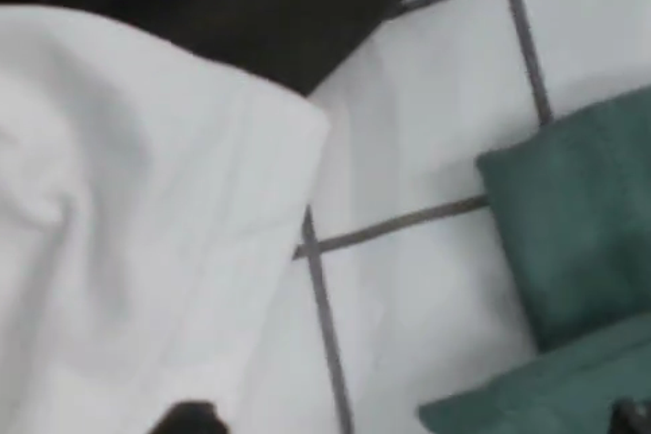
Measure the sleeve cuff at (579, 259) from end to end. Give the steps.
True size: about 3.4 cm
Opposite edges: (539, 137), (602, 326)
Apparent size = sqrt((602 - 539)^2 + (326 - 137)^2) = 199 px
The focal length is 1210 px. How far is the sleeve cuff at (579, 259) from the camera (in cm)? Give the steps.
Depth = focal length * true size / apparent size = 1210 * 3.4 / 199 = 20.7 cm
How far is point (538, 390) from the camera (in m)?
0.201
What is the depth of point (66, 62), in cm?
19.3
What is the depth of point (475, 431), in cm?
20.4
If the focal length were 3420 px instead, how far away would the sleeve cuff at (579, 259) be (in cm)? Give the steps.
Depth = focal length * true size / apparent size = 3420 * 3.4 / 199 = 58.4 cm
